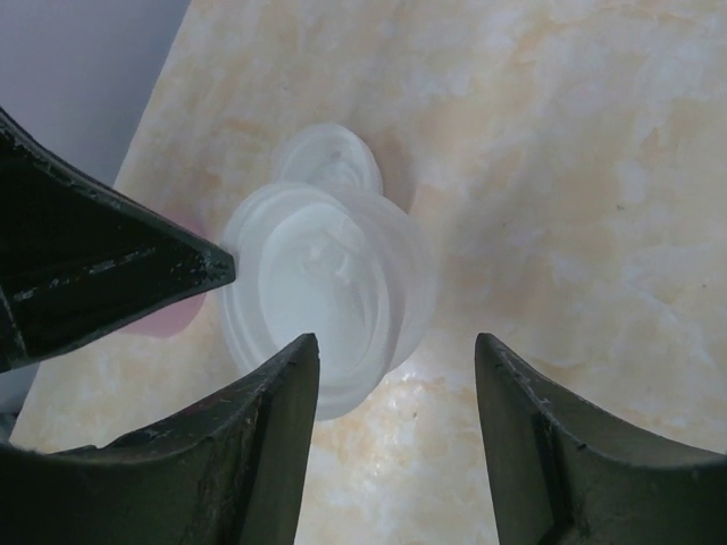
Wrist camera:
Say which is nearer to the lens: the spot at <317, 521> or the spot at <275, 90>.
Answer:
the spot at <317, 521>
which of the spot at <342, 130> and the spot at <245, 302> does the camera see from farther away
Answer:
the spot at <342, 130>
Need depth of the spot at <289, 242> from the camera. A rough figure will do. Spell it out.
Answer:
twenty-one centimetres
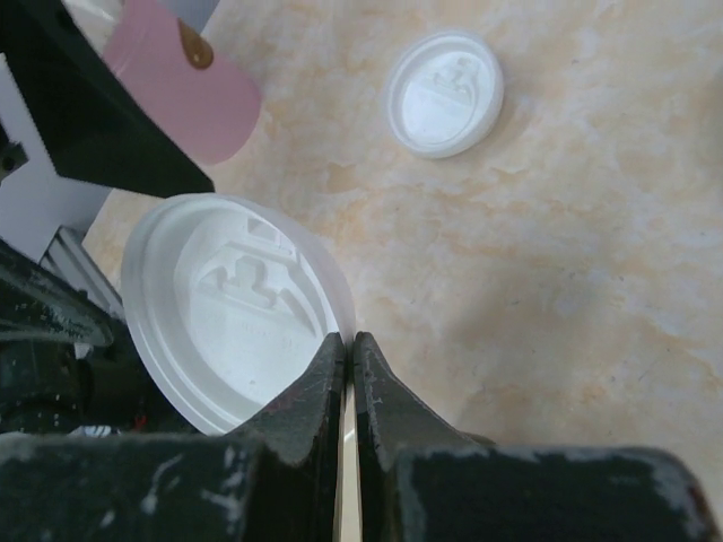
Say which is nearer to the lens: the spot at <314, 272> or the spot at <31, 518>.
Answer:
the spot at <31, 518>
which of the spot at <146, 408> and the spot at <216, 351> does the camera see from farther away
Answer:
the spot at <146, 408>
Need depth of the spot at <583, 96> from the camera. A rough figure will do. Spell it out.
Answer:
thirty-four centimetres
